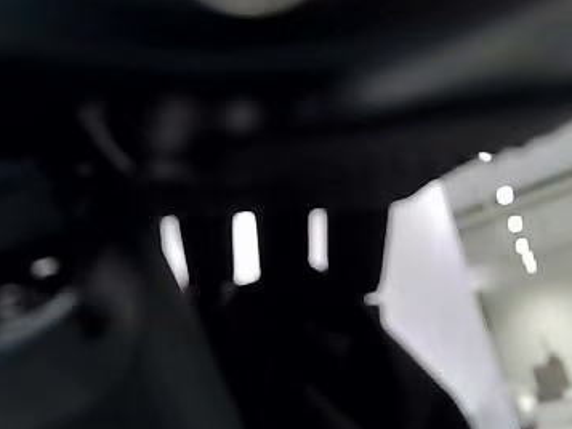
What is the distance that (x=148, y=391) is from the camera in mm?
65

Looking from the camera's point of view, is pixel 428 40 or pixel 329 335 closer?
pixel 428 40

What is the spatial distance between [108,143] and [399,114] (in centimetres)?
3.9

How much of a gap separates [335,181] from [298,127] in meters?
0.018

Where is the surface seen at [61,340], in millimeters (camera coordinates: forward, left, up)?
(60, 29, -16)

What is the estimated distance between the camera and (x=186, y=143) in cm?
7.0

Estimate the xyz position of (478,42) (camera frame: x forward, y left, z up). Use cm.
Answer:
(5.8, -2.1, 1.8)

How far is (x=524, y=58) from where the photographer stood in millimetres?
60

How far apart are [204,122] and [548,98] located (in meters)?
0.044

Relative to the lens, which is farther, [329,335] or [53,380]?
[329,335]

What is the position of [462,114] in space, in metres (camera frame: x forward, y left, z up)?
(0.065, -0.022, 0.012)

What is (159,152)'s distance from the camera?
2.82 inches

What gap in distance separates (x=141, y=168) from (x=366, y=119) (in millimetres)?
33

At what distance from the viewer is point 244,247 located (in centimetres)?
14.0

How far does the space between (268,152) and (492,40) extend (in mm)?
30

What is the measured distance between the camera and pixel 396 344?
0.380ft

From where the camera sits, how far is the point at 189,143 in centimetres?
7.0

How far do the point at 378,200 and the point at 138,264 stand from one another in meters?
0.045

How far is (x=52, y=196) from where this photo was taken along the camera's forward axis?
6.4 centimetres

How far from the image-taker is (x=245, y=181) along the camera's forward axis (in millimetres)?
78
